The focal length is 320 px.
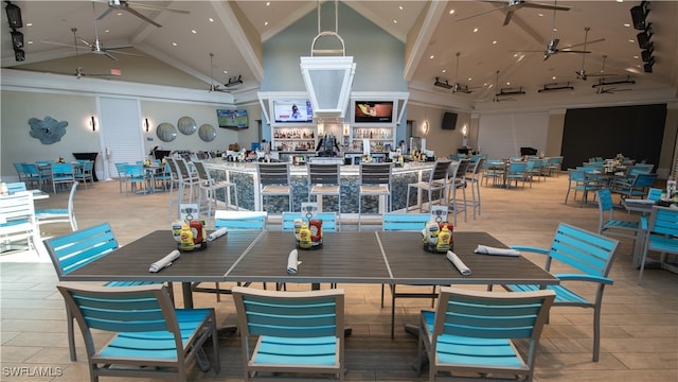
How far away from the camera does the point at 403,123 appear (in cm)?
1180

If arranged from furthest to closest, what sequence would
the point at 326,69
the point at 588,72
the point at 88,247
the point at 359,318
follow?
the point at 588,72 > the point at 326,69 > the point at 359,318 > the point at 88,247

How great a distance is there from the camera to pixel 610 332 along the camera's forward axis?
244cm

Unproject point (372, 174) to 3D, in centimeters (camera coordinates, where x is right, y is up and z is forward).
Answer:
(48, 24, 456)

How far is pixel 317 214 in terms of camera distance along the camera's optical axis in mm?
2537

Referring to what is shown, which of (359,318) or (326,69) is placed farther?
(326,69)

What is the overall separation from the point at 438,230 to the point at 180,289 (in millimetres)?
2549

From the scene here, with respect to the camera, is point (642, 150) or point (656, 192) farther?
point (642, 150)

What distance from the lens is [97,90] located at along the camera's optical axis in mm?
10766

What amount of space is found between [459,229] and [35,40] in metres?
11.7

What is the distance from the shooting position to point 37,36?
8367 mm

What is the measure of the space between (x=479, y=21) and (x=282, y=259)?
9.31 metres

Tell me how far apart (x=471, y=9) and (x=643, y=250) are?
7.08 metres

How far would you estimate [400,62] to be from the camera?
11242 millimetres

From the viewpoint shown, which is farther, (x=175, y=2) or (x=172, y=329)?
(x=175, y=2)

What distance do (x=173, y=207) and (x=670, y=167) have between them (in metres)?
16.4

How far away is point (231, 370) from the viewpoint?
79.0 inches

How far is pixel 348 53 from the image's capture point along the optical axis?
11242mm

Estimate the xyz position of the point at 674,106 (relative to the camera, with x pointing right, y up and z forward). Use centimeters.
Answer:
(1224, 307, 1160)

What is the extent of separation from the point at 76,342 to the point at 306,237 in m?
1.88

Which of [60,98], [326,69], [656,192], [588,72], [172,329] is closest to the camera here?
[172,329]

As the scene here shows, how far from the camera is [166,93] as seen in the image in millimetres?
12227

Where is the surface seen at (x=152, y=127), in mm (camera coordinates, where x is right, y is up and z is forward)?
(-7118, 2400, 12102)
